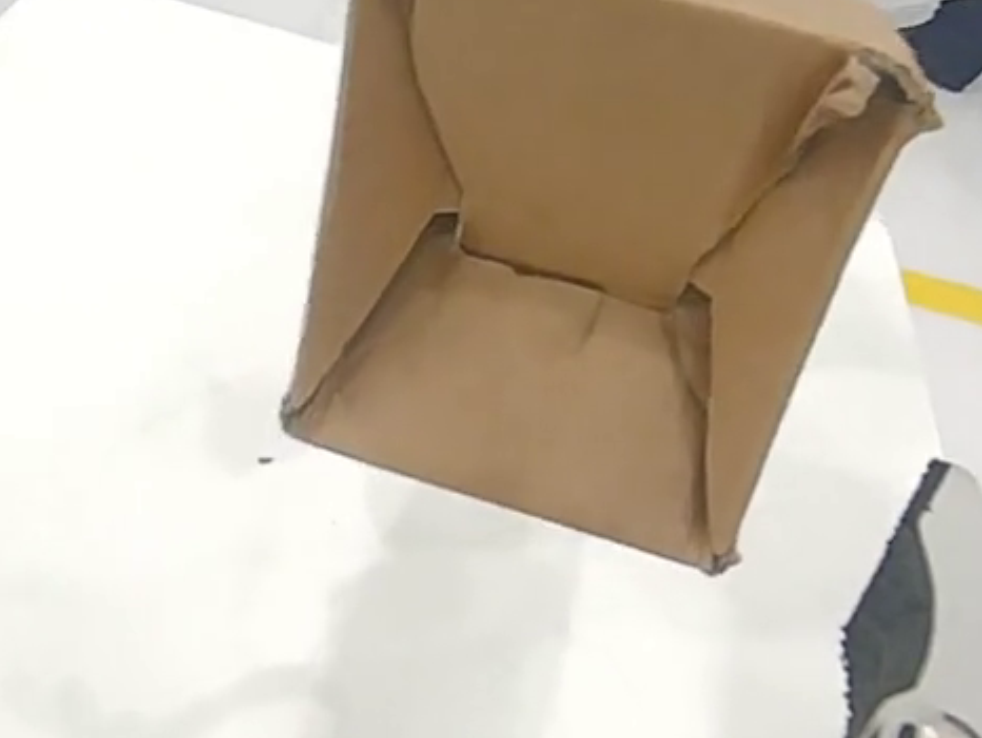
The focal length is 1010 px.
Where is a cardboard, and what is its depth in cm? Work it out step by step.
Pixel: (607, 169)
Edges: (336, 138), (831, 293)
Size in the image = sqrt((831 - 336)**2 + (293 - 138)**2) = 519 px
Actual size ~ 7.3 cm
Distance = focal length * actual size / size in the image = 1010 * 7.3 / 519 = 14.2 cm
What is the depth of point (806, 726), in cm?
40.5
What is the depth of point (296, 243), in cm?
53.8
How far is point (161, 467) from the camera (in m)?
0.426
